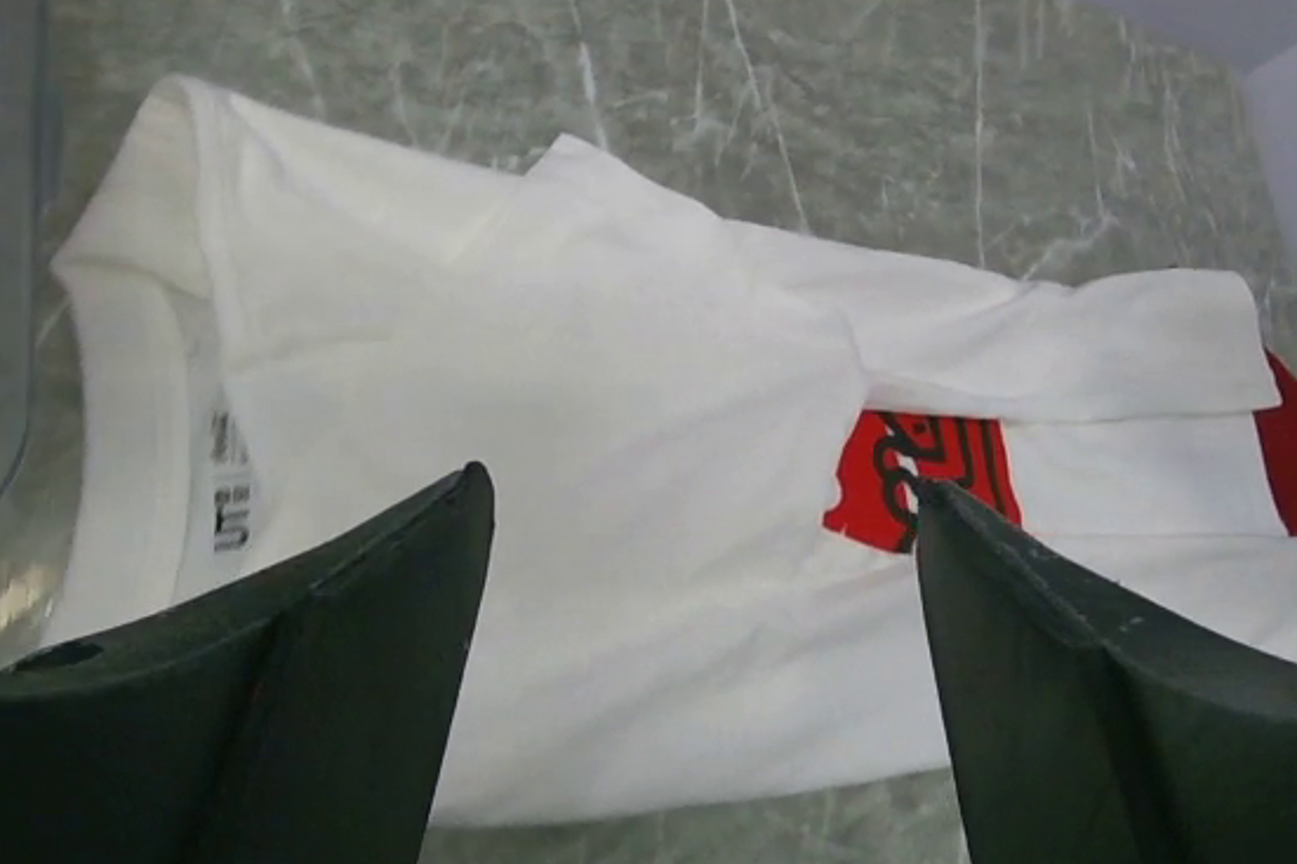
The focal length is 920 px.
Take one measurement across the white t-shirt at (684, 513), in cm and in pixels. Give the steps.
Physical span ≈ 25.8 cm
Opposite edges: (640, 809), (729, 223)
Apparent span = √((729 - 640)² + (809 - 223)²) = 593 px
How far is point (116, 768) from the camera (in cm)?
6.1
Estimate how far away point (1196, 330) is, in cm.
60.3
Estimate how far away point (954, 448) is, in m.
0.492
